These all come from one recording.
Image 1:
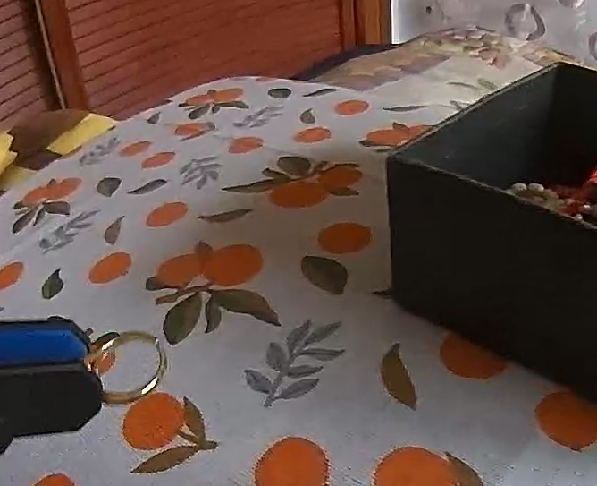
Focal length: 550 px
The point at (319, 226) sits 22.9 centimeters from the camera.
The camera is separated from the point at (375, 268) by 20.0 centimeters.
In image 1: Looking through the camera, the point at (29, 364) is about 10.8 centimeters away.
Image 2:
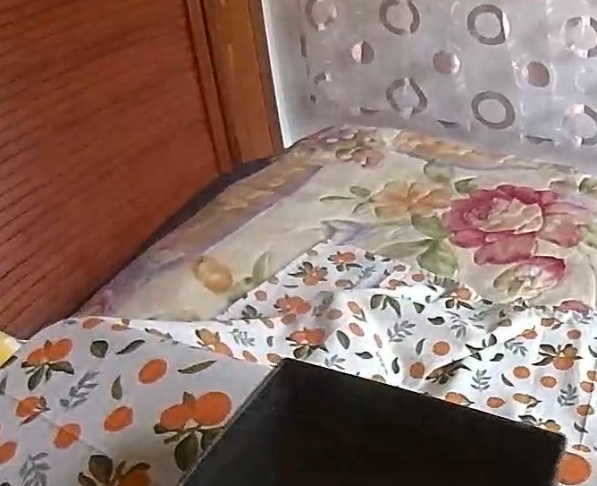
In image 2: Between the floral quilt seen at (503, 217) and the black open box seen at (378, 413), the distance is 84.1 centimeters.
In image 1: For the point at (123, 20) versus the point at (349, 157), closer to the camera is the point at (349, 157).
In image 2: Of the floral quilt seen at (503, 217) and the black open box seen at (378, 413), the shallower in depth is the black open box.
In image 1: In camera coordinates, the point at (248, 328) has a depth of 18.5 centimeters.
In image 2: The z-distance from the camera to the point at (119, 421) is 31.1 centimeters.
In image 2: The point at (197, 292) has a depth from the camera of 83.3 centimeters.
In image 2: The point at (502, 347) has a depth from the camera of 64.6 centimeters.
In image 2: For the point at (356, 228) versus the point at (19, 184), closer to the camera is the point at (19, 184).
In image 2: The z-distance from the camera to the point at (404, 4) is 184.9 centimeters.
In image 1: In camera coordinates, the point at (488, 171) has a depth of 19.4 centimeters.
